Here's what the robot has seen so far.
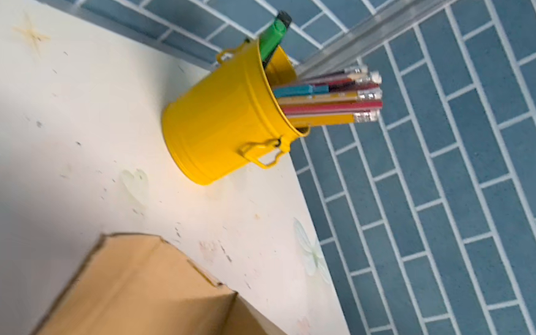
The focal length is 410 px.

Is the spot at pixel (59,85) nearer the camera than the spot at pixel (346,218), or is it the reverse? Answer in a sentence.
The spot at pixel (59,85) is closer.
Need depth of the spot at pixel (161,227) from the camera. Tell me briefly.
14.2 inches.
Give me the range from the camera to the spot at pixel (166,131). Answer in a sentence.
The spot at pixel (166,131) sits about 16.6 inches away.
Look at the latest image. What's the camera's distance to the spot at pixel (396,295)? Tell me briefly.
Close to 28.0 inches.
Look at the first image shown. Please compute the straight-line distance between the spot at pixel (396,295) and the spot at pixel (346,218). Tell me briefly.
Close to 5.6 inches.
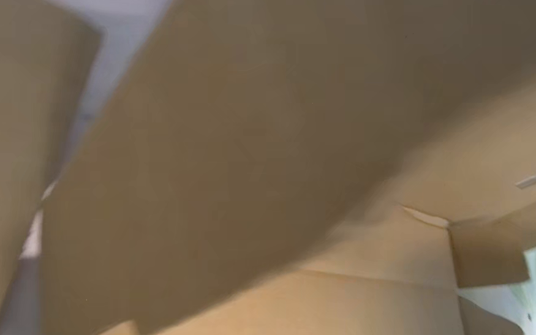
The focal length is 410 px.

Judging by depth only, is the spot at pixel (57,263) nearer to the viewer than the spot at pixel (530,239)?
yes
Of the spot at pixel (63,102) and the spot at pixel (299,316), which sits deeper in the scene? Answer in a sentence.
It's the spot at pixel (299,316).
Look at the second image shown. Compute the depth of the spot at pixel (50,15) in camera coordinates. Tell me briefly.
Maybe 6.2 inches.
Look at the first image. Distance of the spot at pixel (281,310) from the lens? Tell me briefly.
19.6 inches, roughly.
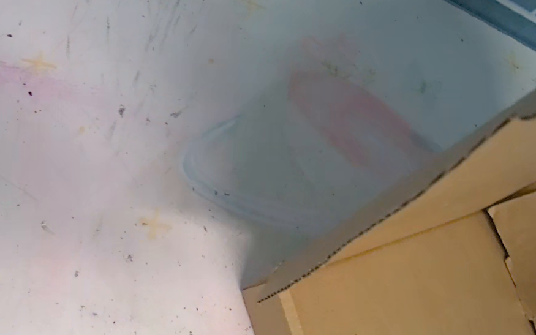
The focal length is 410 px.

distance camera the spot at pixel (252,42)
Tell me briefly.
15.5 inches or so.
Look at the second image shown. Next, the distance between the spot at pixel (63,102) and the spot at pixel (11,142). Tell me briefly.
Best guess: 1.0 inches.
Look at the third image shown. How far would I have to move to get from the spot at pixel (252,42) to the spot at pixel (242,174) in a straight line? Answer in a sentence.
That's roughly 4.7 inches.
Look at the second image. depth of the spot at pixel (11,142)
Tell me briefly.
5.1 inches or so.
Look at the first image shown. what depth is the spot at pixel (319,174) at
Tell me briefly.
Approximately 30.7 inches.
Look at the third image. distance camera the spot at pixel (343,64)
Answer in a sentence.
That's 17.3 inches.
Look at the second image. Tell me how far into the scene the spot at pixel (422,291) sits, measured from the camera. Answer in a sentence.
That's 11.9 inches.
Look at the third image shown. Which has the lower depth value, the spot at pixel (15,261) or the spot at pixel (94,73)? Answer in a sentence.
The spot at pixel (15,261) is nearer the lens.
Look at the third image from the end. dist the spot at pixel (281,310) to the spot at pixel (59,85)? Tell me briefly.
approx 13.5 inches
